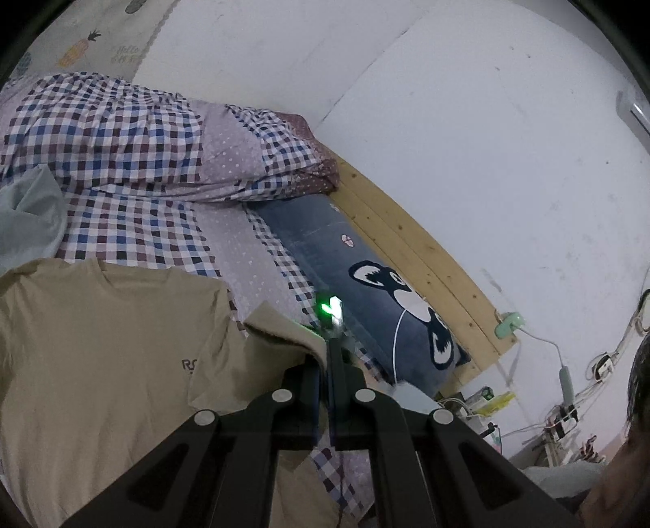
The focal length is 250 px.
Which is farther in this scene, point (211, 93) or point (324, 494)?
point (211, 93)

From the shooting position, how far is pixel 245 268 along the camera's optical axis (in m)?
0.692

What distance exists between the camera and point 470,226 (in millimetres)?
887

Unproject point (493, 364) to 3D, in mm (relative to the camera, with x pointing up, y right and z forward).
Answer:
(-353, 735, 828)

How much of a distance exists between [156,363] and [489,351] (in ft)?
3.460

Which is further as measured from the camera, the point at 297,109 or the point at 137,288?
the point at 297,109

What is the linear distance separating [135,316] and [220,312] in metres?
0.193

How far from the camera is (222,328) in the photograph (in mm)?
479

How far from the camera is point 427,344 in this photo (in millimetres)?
671

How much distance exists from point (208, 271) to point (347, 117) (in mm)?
1177

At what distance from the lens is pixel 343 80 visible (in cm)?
109.5

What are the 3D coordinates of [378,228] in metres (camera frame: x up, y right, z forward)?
(0.234, 0.256, 1.072)

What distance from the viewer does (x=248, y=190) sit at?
0.828 metres

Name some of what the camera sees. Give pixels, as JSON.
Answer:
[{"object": "tan T-shirt", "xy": [102, 345]}]

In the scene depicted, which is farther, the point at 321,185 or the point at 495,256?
the point at 321,185

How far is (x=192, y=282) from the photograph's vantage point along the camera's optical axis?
508mm

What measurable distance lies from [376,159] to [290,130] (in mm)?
452

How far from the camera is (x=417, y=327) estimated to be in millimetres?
702
